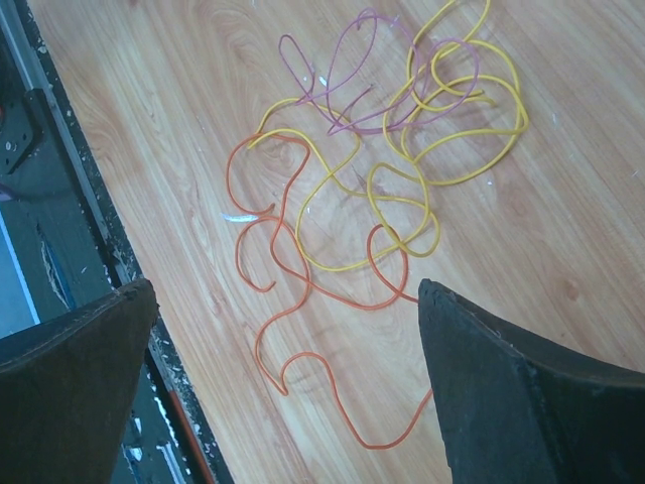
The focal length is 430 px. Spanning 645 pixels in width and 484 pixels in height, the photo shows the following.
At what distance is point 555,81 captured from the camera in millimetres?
208

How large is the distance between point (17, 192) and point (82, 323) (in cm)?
41.8

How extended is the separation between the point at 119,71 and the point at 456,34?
0.272m

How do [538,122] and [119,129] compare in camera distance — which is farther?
[119,129]

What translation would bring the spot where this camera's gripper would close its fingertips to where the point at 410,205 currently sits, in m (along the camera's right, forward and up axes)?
(0.063, 0.095, 0.038)

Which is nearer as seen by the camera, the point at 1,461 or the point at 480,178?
the point at 1,461

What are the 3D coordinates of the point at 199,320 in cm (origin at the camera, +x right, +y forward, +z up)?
(-9.4, 32.3, -5.9)

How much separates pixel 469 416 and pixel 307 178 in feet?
0.636

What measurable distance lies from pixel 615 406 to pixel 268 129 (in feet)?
0.848

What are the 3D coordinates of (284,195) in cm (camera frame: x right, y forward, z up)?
(-2.5, 28.2, 3.1)

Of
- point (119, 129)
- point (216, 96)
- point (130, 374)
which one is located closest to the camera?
point (130, 374)

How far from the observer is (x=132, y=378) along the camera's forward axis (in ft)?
0.415

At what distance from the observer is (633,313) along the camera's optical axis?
0.200 metres

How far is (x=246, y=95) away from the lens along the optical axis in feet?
0.956

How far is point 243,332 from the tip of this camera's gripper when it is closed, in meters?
0.167

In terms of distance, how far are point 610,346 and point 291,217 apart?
0.595ft

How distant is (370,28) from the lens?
0.248 m

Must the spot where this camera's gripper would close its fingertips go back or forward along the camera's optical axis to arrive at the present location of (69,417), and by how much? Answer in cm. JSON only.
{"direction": "back", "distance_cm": 5.7}

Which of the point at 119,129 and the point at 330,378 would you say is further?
the point at 119,129

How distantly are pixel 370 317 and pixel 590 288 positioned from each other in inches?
4.40

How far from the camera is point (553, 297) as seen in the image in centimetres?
21.4

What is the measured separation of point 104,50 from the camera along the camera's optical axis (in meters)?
0.359

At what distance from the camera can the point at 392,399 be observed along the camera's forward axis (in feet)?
0.836

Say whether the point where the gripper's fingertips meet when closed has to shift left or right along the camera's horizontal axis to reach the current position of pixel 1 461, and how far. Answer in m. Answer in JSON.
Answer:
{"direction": "left", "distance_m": 0.042}

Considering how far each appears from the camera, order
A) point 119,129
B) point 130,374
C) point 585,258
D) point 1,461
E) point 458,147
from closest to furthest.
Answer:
1. point 1,461
2. point 130,374
3. point 585,258
4. point 458,147
5. point 119,129

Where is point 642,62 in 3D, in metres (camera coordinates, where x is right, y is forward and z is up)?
(0.138, 0.193, 0.078)

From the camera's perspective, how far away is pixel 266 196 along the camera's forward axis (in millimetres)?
288
